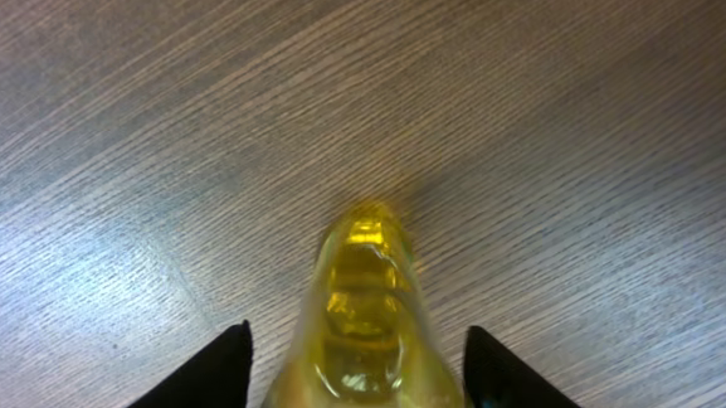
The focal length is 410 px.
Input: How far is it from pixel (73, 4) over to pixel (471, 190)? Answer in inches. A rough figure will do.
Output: 8
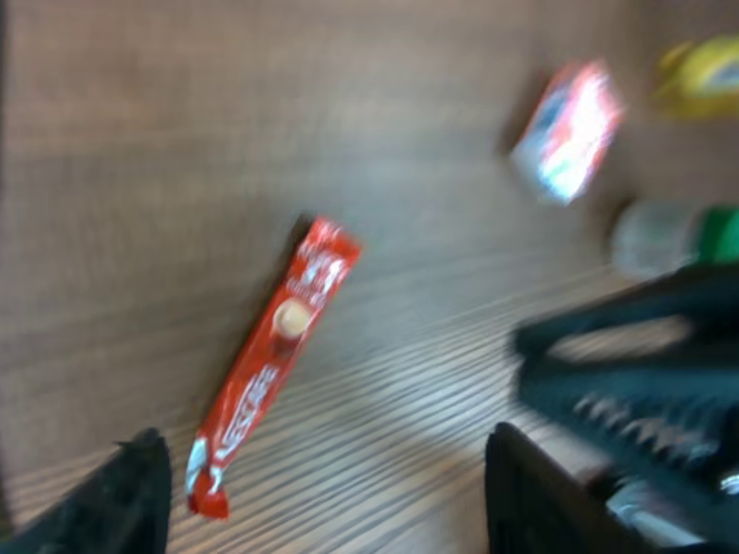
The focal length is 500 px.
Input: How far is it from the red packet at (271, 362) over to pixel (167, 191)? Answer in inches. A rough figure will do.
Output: 4
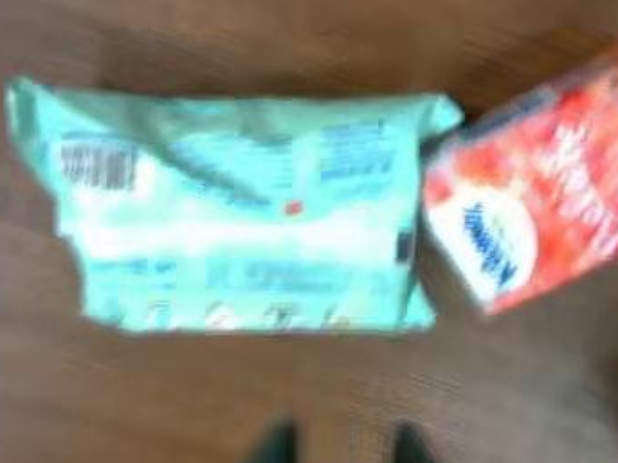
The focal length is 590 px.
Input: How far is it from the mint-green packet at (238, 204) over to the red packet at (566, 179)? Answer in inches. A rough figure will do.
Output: 4
